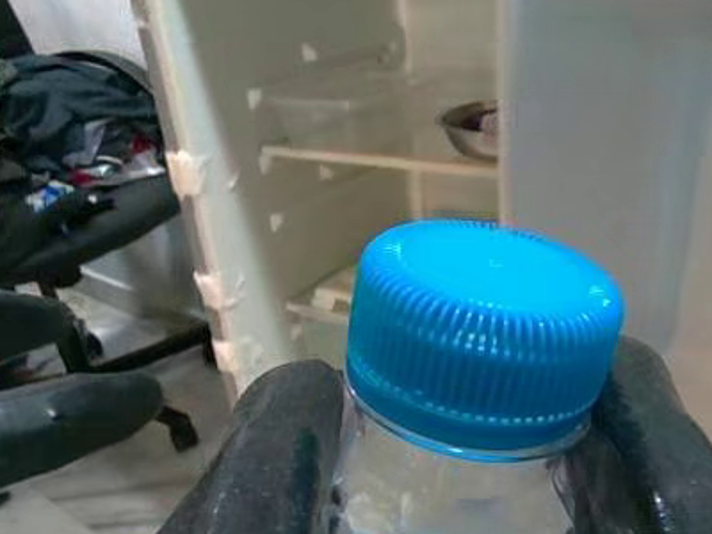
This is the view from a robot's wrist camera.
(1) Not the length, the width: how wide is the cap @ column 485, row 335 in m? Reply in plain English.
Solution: roughly 0.028 meters
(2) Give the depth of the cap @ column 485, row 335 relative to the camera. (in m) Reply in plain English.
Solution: Estimated at 0.067 meters.
